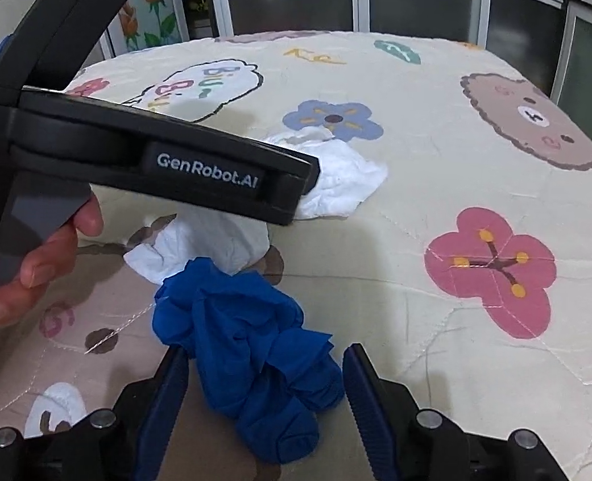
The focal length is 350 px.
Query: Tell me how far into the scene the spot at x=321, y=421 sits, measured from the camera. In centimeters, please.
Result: roughly 11.7 centimeters
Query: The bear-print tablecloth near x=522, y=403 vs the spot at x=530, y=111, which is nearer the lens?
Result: the bear-print tablecloth near x=522, y=403
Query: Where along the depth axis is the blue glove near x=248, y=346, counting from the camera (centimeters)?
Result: roughly 11.6 centimeters
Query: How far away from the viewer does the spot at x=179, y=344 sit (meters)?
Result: roughly 0.113 meters
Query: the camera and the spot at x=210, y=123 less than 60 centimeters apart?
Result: yes
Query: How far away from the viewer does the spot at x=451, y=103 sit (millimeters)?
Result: roughly 306 millimeters
